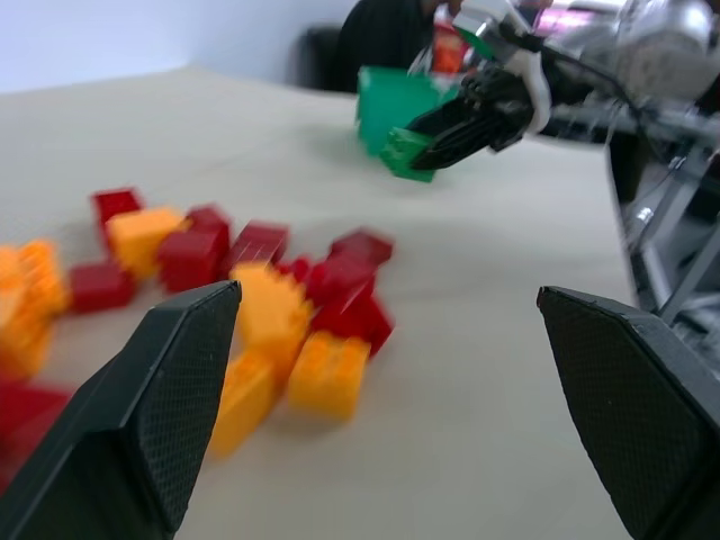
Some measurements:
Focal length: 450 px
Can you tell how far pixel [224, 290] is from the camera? 9.2 centimetres
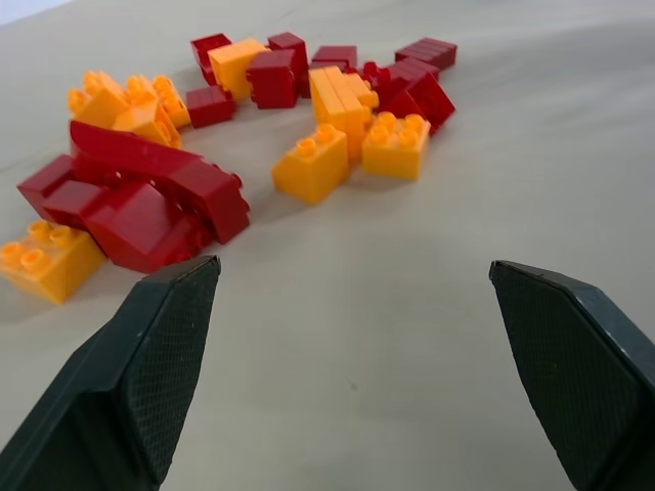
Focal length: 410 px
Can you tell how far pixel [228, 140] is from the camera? 26.2 centimetres
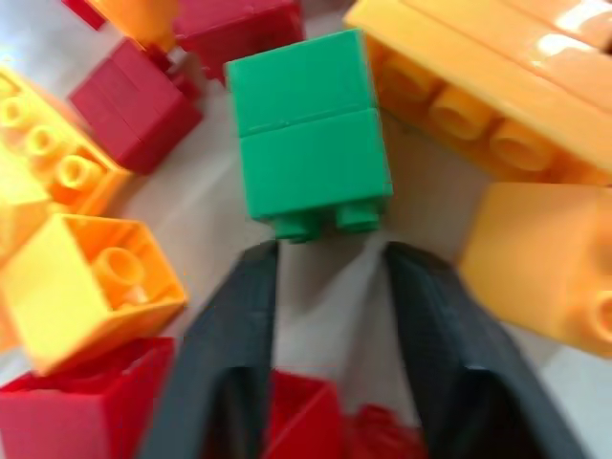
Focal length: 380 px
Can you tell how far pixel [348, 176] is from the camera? 7.7 centimetres
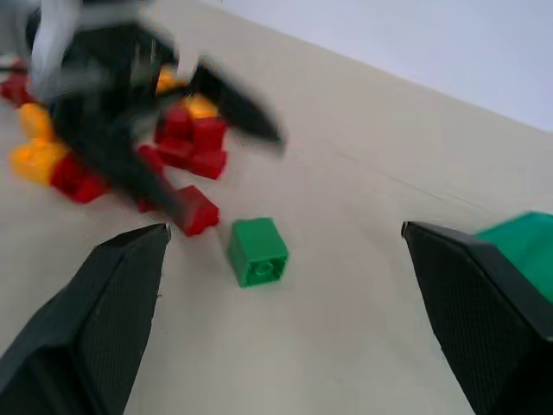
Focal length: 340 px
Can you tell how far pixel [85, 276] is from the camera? 6.6 centimetres
